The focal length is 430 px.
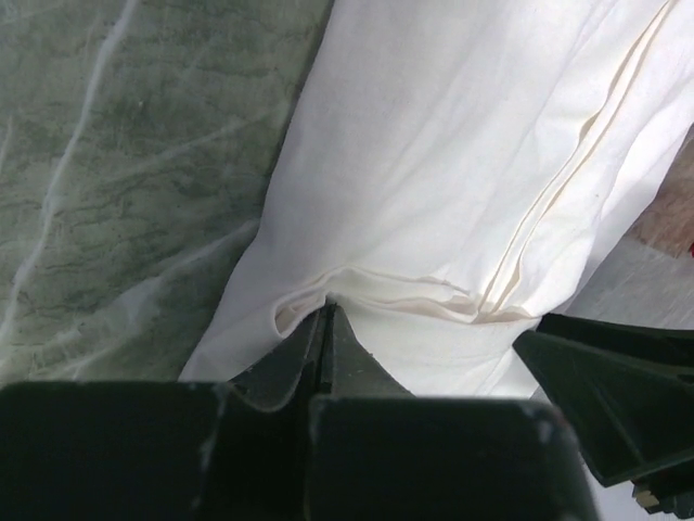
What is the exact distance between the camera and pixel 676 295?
461 mm

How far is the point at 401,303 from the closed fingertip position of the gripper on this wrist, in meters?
0.034

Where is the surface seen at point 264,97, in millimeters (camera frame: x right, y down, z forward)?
(-21, -43, 108)

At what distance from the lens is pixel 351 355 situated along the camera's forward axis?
9.6 cm

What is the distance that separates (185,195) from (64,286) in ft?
0.121

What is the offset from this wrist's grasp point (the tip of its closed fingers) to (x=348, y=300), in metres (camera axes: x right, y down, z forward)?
(0.007, -0.005, 0.003)

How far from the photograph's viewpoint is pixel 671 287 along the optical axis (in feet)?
1.422

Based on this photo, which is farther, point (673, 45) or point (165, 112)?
point (673, 45)

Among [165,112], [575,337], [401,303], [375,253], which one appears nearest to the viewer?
[165,112]

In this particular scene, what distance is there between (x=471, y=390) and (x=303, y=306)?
0.144 metres

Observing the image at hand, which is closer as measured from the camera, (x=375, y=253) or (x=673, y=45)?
(x=375, y=253)

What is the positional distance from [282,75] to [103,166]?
1.91 inches

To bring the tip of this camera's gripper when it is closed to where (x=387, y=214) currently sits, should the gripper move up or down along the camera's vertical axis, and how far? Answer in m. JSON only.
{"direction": "up", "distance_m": 0.034}

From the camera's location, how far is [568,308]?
0.300 meters

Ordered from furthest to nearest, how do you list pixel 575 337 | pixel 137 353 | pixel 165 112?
pixel 575 337 → pixel 137 353 → pixel 165 112

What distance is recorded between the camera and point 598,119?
0.632 feet

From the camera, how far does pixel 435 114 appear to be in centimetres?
13.4

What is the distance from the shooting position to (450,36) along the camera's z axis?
0.404ft

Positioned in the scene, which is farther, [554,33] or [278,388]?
[554,33]

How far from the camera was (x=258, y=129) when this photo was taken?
112 mm

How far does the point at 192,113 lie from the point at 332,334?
0.212 feet

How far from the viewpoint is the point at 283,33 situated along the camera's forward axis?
10.3cm

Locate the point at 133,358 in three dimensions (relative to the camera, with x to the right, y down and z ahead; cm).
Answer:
(-6.3, 2.8, 12.5)

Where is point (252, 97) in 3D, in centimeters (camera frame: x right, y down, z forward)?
(-2.4, -4.2, 10.7)

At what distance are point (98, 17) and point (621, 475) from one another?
259mm

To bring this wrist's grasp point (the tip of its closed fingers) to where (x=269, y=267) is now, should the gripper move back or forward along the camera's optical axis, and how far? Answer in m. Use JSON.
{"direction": "back", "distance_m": 0.021}

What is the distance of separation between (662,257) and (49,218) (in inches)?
17.11
